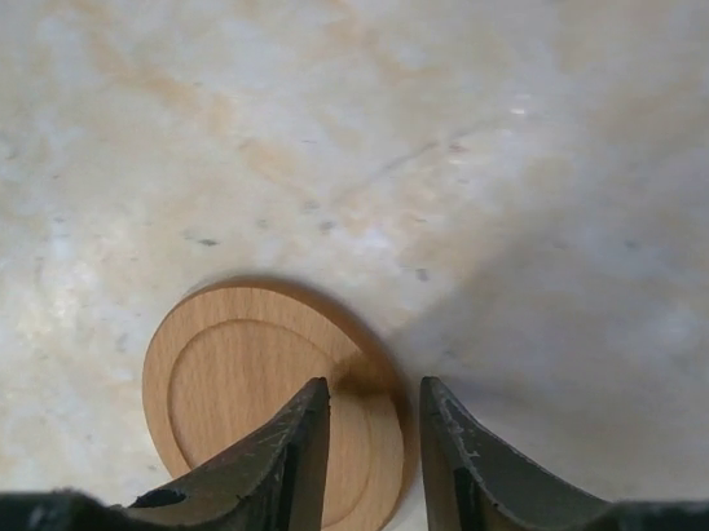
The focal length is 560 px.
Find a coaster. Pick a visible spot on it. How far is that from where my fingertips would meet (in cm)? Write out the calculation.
Where the fingertips would meet: pixel (374, 391), depth ≈ 14.9 cm
Coaster: pixel (258, 335), depth ≈ 15.9 cm
Ahead = object depth − fingertip depth = 15.9 − 14.9 = 1.0 cm
Right of the fingertips ≈ -3.4 cm
Down from the fingertips ≈ -1.4 cm
Straight-line distance = √(ahead² + right² + down²) = √(1.0² + (-3.4)² + (-1.4)²) = 3.8 cm
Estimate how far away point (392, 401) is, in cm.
15.0
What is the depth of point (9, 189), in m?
0.182
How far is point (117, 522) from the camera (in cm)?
3.5
